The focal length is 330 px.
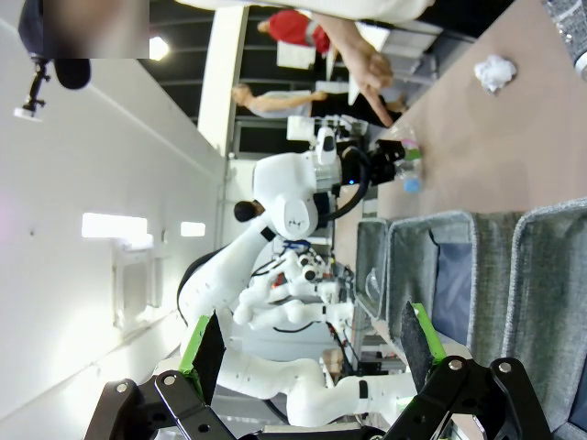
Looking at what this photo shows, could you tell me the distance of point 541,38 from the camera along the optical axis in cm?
26.0

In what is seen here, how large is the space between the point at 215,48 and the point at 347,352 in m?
5.808

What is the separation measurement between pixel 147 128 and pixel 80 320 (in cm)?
192.0

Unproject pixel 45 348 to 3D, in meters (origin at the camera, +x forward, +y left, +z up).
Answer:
(1.557, 1.499, -0.731)

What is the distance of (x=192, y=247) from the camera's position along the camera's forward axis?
4672 millimetres

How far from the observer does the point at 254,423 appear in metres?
4.000

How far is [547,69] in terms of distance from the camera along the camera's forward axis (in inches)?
10.35

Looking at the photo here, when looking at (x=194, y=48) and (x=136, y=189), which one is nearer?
(x=136, y=189)

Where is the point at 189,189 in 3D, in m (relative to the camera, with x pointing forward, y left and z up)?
(4.506, 1.419, 0.547)

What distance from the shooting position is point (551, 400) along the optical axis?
21.6cm

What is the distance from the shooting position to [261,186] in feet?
2.165

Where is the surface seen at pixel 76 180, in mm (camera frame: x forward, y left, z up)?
(1956, 1469, 332)

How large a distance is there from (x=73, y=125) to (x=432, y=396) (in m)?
2.440

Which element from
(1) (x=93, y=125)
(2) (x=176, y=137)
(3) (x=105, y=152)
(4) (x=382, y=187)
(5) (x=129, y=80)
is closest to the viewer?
(4) (x=382, y=187)

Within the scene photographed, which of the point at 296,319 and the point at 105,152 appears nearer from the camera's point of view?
the point at 296,319

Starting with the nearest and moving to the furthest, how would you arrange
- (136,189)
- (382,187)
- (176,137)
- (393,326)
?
(393,326)
(382,187)
(136,189)
(176,137)

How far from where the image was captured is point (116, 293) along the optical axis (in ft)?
8.202

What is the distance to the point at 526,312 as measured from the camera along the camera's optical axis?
228 millimetres

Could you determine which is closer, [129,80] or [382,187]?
[382,187]

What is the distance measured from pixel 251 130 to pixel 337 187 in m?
6.032

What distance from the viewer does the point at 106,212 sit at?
239.7cm

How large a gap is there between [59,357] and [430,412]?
2354mm

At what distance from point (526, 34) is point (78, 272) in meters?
2.515
